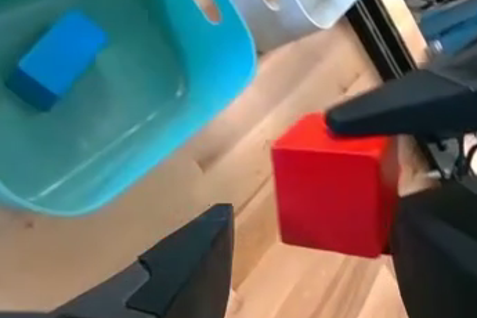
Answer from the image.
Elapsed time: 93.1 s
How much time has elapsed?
93.1 seconds
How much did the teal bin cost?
The photo doesn't show what the bin cost, so I can't tell.
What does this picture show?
It shows a close view of a black gripper with a red block near a teal bin that holds a blue block, on a wooden surface.
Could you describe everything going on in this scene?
A black gripper is at the right and bottom of the view, with a red block beside one of its fingers, above a light wooden surface. At the upper left is a teal plastic bin with a blue block inside it. Part of a white container shows at the top, and some dark equipment is blurred at the upper right.
